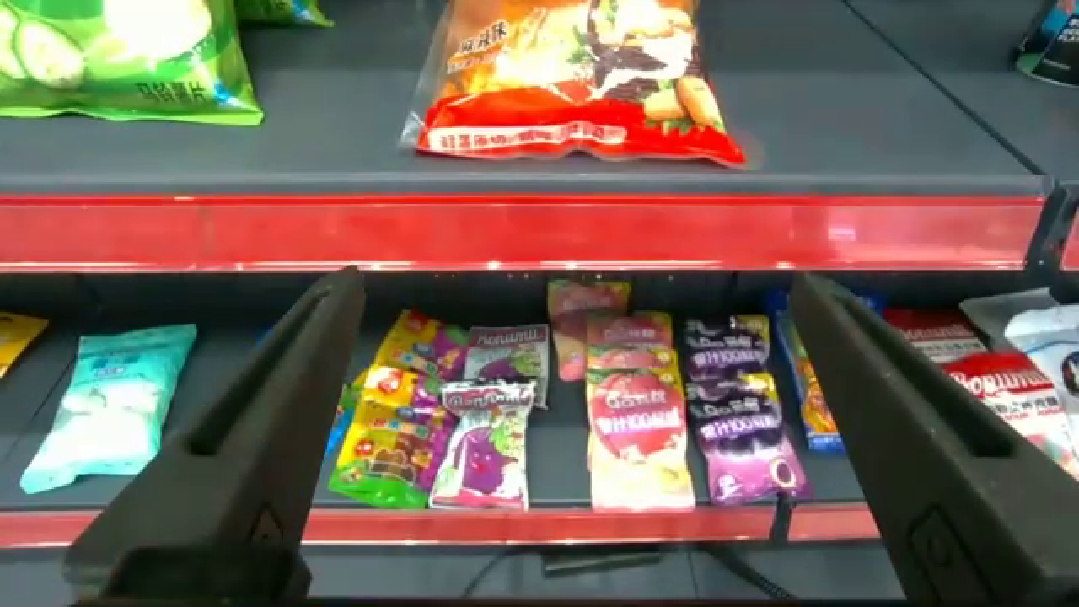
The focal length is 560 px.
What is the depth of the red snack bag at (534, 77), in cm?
30.5
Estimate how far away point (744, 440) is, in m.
0.63
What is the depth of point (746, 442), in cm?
63.1
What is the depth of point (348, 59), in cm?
38.9
